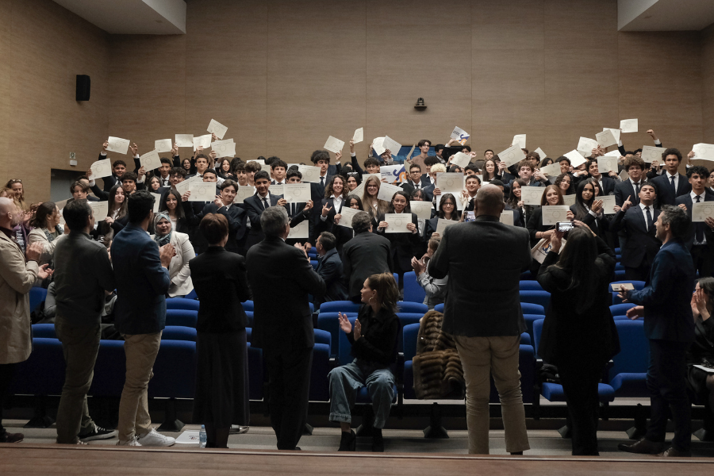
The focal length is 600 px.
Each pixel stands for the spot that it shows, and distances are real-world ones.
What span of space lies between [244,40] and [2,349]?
364 inches

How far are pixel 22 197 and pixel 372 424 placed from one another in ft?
16.7

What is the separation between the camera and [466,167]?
24.1 ft

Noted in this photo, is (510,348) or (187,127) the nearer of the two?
(510,348)

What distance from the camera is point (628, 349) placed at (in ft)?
13.0

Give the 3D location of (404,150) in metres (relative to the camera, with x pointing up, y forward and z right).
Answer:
(1.65, 11.39, 0.89)

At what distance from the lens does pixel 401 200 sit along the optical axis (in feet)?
20.2

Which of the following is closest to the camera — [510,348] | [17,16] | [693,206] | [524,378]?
[510,348]

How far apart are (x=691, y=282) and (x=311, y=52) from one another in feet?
30.6

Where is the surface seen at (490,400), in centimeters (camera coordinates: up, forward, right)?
(-103, 384, 85)

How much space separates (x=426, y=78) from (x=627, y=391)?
8548mm

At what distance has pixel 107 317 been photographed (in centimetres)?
421

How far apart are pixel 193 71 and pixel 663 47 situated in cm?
873

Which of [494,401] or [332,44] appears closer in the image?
[494,401]

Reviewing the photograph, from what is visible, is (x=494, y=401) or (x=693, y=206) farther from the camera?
(x=693, y=206)

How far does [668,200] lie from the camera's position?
249 inches

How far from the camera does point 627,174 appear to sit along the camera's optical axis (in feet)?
24.1

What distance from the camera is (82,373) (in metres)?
3.27

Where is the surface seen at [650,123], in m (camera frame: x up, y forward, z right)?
(2.10, 11.07, 5.39)

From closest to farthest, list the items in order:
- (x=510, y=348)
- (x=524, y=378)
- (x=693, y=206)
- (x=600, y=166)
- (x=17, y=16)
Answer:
(x=510, y=348)
(x=524, y=378)
(x=693, y=206)
(x=600, y=166)
(x=17, y=16)

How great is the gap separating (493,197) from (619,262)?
4.14 meters

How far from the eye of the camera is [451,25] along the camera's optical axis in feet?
37.1

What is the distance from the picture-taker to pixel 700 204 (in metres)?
5.60
